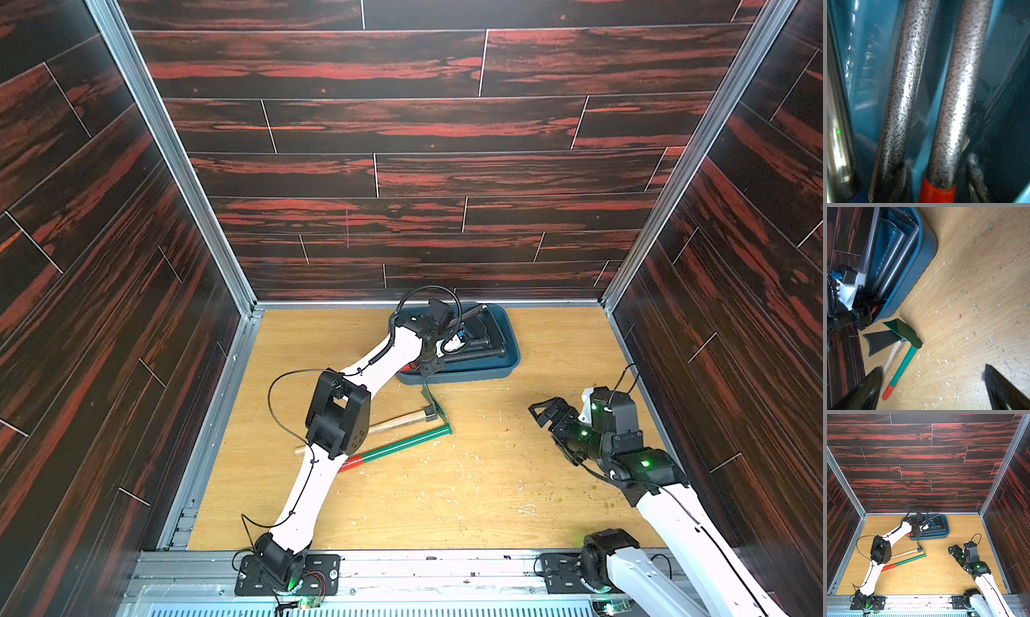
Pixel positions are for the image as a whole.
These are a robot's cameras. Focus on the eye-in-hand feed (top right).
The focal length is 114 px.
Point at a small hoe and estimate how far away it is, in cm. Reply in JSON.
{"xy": [953, 105], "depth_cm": 7.0}
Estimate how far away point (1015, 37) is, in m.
0.11
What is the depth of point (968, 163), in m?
0.09
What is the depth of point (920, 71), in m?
0.09
